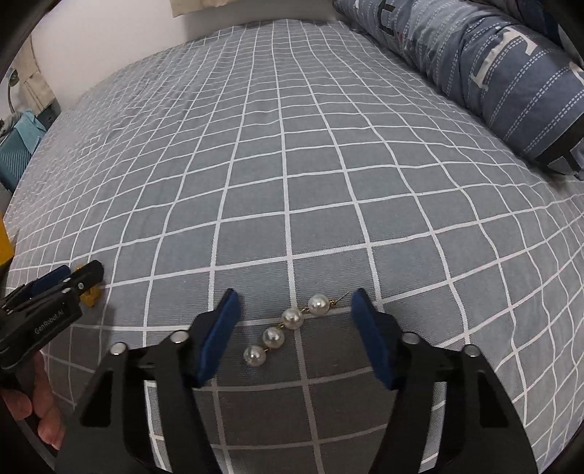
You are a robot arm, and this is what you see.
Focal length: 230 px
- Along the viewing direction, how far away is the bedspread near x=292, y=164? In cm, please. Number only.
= 18.7
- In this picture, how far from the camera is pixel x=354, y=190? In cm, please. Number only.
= 16.4
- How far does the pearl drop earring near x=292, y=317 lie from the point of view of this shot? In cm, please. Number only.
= 11.3
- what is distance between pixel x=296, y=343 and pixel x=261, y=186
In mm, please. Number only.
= 119
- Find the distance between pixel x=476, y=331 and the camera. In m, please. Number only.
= 0.097
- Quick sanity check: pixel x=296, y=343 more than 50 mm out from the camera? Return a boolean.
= True
